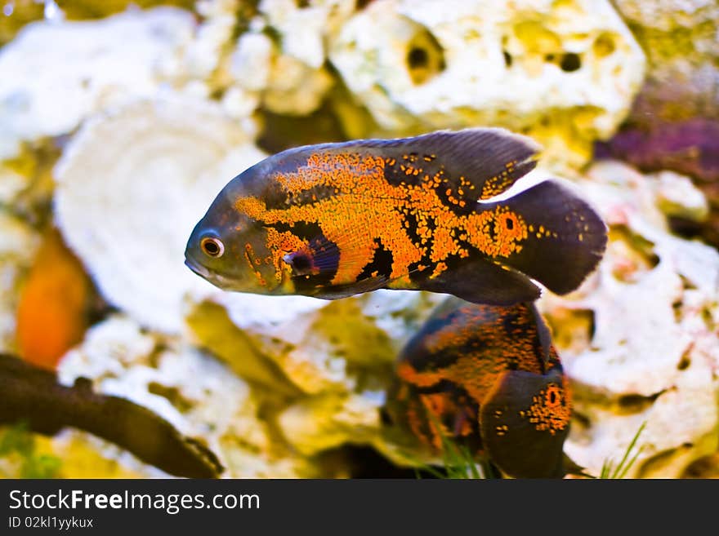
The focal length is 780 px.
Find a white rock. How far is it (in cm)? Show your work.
Location: (146, 199)
Edge pixels: (115, 303), (176, 98)
Apparent size = √((176 - 115)² + (303 - 98)²) = 214 px
Real size ≈ 16.0 cm
Depth = focal length × real size / apparent size = 780 × 16.0 / 214 = 58.3 cm
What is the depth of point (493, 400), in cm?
43.2
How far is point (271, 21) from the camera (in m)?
0.58
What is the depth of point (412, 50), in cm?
53.8
